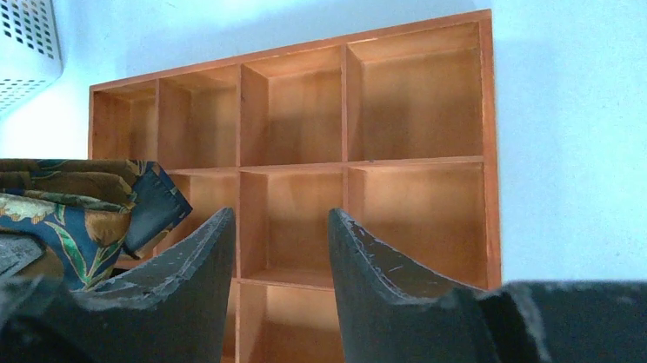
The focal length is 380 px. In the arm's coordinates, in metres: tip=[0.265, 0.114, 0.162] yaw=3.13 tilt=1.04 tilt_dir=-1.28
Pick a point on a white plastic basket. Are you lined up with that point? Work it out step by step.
White plastic basket: pixel (18, 66)
Going straight down, the gripper lands at: (374, 209)
Gap right in the picture ≈ -0.356 m
Gap up in the picture ≈ 0.154 m
Picture right, in the arm's axes = (cos(yaw), sin(yaw)) = (cos(3.13), sin(3.13)) = (-1.000, 0.012)
Picture up, in the arm's axes = (-sin(yaw), cos(yaw)) = (-0.012, -1.000)
Move = gap right · picture right + gap up · picture up = -0.356 · (-1.000, 0.012) + 0.154 · (-0.012, -1.000) = (0.354, -0.158) m
New position = tip + move = (0.265, 0.114) + (0.354, -0.158) = (0.619, -0.044) m
Length of the move = √(0.354² + (-0.158)²) = 0.388 m
Lined up (within 0.02 m)? 0.388 ≥ 0.02, so no
